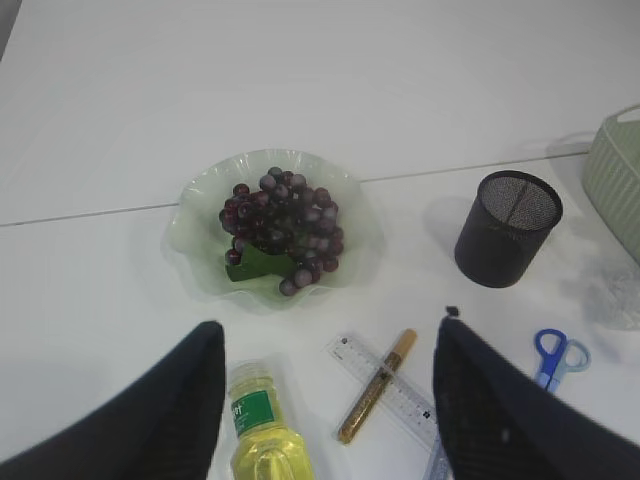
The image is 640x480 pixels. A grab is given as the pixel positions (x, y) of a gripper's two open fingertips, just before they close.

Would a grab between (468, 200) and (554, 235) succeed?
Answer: Yes

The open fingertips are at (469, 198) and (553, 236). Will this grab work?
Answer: Yes

